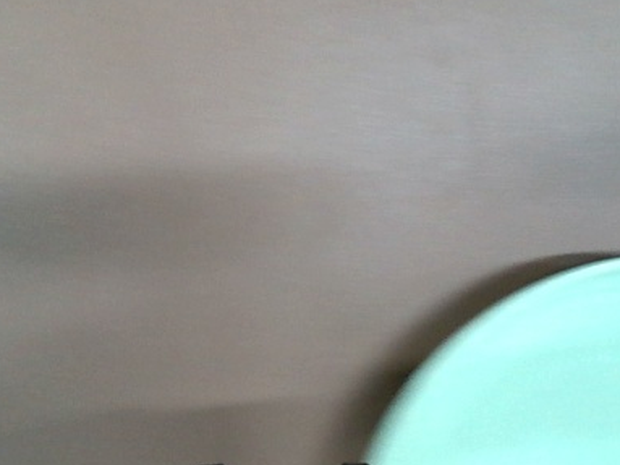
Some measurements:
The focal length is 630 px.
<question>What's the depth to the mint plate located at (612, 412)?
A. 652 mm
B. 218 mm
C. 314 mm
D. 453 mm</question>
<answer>B</answer>
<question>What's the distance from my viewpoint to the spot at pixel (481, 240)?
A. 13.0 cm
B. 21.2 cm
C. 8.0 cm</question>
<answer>B</answer>
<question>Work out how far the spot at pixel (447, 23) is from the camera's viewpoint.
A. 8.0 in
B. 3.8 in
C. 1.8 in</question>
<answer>A</answer>
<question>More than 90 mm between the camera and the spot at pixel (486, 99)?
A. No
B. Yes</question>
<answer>B</answer>
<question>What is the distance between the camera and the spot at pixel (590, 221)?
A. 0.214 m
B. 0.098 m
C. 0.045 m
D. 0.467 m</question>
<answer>A</answer>
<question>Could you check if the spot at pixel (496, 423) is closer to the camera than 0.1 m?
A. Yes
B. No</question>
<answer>B</answer>
